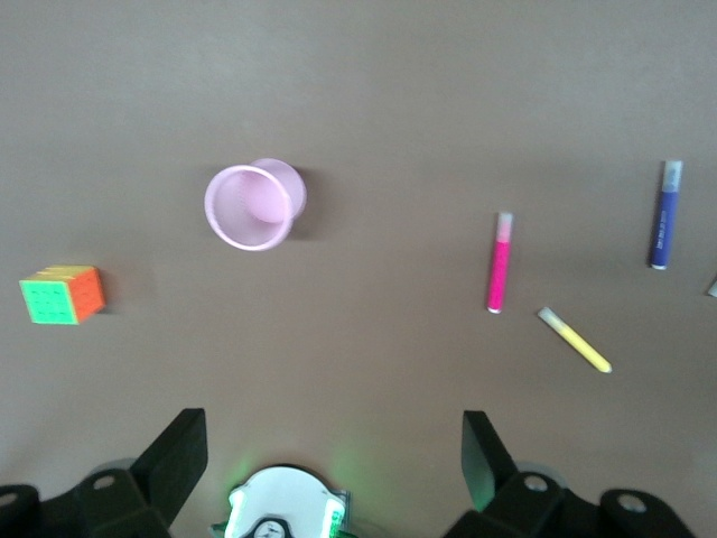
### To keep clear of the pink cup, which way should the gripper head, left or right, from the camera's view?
right

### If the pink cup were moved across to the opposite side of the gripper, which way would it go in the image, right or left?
right

